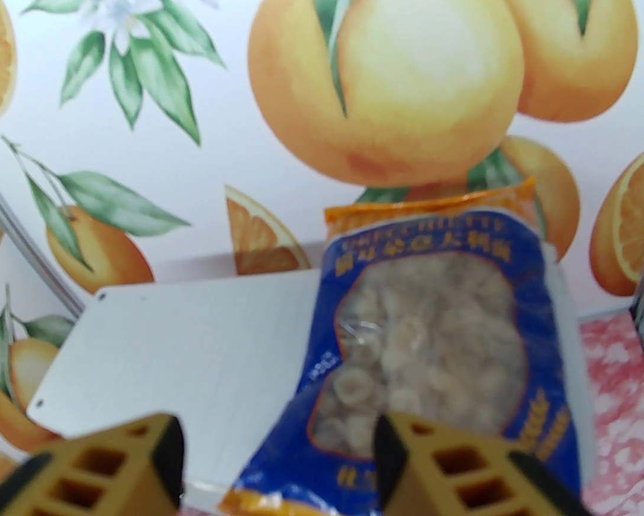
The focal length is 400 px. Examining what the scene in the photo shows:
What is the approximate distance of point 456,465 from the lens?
7.6cm

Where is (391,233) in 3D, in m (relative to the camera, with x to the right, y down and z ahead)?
(0.047, -0.016, 0.264)

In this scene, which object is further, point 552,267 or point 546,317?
point 552,267

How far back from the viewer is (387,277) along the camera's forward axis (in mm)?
238

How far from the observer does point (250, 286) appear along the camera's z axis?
35.9cm

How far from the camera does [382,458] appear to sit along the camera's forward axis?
8.8 cm

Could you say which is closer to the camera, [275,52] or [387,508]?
[387,508]

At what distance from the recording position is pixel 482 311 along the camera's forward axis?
0.662 feet

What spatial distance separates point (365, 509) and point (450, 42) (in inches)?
15.88

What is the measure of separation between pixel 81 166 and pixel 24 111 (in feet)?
0.494

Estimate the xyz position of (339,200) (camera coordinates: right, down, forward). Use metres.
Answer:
(0.023, -0.074, 0.512)

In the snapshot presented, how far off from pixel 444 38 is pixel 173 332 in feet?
1.294

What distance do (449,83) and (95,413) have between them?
0.478 meters

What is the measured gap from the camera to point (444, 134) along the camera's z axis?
42.1 cm

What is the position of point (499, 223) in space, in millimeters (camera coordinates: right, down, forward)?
(118, -22, 242)

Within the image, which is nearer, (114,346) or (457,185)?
(114,346)

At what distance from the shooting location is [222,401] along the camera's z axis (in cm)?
27.0

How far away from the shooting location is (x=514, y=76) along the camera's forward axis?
13.98 inches

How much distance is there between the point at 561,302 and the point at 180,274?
1.984ft

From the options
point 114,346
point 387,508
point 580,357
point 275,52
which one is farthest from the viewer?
point 275,52

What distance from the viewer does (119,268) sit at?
27.41 inches

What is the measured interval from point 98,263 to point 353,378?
672 millimetres

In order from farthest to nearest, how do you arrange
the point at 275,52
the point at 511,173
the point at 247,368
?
the point at 511,173
the point at 275,52
the point at 247,368
